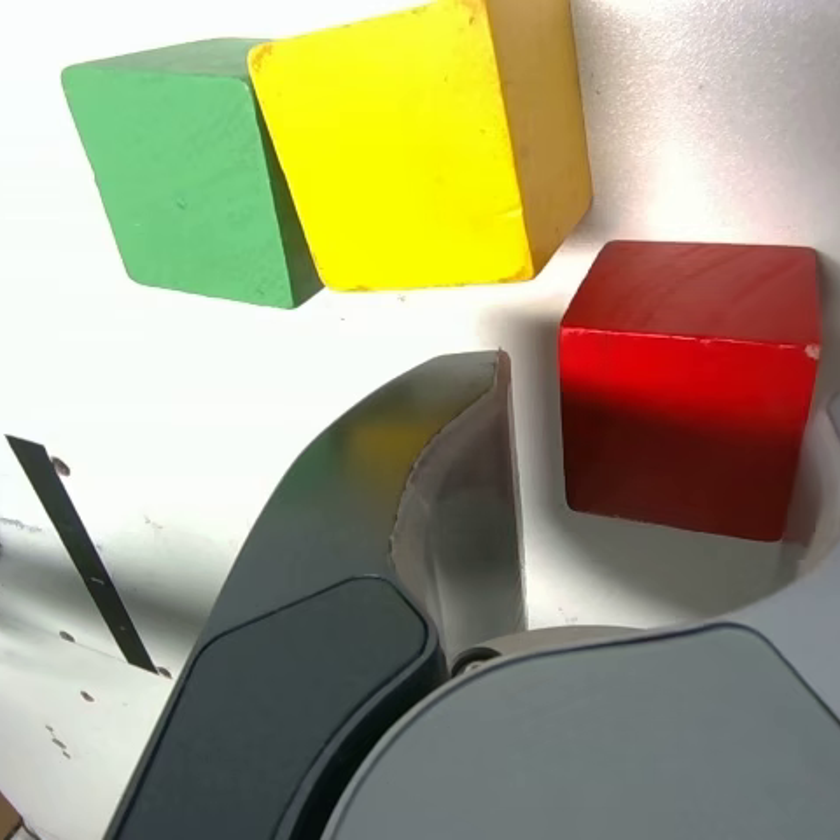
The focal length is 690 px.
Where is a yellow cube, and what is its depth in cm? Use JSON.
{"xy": [427, 126], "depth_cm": 9.9}
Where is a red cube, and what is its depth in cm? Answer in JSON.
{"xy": [688, 342], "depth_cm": 10.4}
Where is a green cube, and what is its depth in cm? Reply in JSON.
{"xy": [198, 205], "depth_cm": 12.2}
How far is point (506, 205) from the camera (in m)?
0.102
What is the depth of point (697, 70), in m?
0.118
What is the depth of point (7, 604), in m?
0.365
